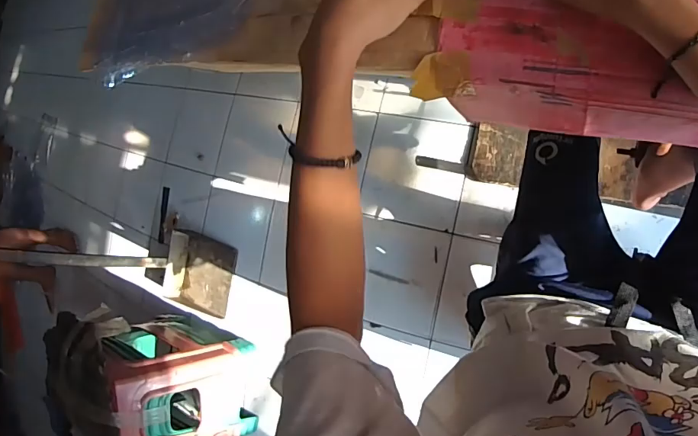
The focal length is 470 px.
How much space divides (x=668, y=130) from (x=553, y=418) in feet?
0.86

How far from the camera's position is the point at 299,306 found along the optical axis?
1.276 feet

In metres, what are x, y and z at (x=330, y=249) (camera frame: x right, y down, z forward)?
(-0.014, 0.024, 0.363)

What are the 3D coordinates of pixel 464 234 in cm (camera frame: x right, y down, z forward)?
(30.0, 4.4, 119.8)

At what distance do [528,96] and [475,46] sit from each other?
6.8 centimetres

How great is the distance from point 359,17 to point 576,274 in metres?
0.37

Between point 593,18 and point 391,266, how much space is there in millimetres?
1030

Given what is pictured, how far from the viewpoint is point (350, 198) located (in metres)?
0.36

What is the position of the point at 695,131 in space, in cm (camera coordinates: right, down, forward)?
(29.1, -7.0, 31.4)

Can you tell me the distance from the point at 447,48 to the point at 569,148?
1.012ft

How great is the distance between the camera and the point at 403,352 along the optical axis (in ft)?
4.00

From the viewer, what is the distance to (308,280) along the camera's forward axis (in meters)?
0.37

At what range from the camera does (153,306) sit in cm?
166.7

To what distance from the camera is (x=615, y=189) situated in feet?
3.37

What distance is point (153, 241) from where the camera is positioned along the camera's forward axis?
1711 millimetres

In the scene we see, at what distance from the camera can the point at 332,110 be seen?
0.34 metres

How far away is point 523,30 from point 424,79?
9.2 centimetres

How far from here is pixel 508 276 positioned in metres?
0.55
